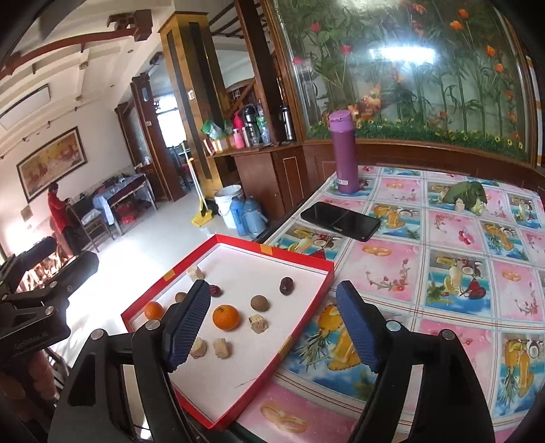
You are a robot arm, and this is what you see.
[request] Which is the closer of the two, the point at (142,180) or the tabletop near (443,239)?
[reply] the tabletop near (443,239)
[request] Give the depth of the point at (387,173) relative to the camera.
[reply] 57.0 cm
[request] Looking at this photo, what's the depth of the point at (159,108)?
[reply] 321.8 cm
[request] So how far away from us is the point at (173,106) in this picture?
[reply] 364.2 cm
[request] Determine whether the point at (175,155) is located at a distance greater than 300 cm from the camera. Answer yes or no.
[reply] yes
